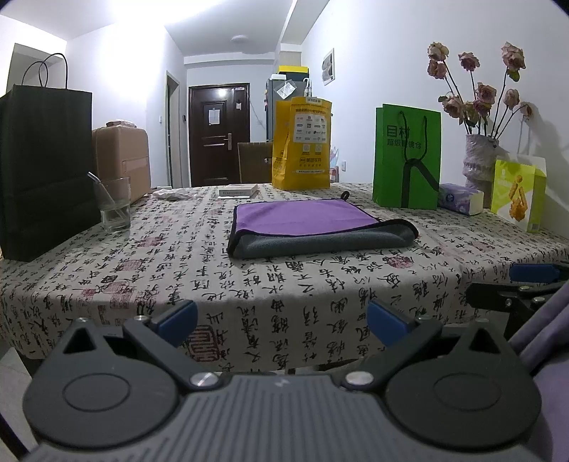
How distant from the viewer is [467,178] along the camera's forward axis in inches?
28.66

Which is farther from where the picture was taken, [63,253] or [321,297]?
[63,253]

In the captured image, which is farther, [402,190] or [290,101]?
[290,101]

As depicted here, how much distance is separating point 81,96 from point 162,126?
3.25 metres

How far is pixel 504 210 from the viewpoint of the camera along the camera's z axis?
57.1 centimetres

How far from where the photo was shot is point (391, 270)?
0.32 m

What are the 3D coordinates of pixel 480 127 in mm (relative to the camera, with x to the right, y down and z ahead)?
(631, -352, 620)

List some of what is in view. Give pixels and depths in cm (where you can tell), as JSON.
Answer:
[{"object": "green bag", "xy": [407, 156], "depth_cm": 60.8}, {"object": "black paper bag", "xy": [43, 171]}, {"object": "grey underside", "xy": [314, 245], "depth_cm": 37.3}, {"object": "table", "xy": [178, 256], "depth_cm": 36.2}, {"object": "tissue pack", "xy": [461, 201], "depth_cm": 59.8}, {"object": "yellow bag", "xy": [302, 142], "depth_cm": 79.9}]

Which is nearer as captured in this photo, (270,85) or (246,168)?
(246,168)

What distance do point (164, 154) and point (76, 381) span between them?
154.09 inches

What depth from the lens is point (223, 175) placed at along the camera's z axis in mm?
4756

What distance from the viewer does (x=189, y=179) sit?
4648mm

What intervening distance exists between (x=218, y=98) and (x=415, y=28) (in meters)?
4.20

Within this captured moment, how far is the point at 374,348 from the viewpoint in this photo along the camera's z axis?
0.30 metres

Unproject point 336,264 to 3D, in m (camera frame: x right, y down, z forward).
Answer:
(0.070, 0.035, 0.339)

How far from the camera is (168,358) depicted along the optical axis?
0.214ft

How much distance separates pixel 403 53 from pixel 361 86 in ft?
2.01

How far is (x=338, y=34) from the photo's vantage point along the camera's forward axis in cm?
190.3
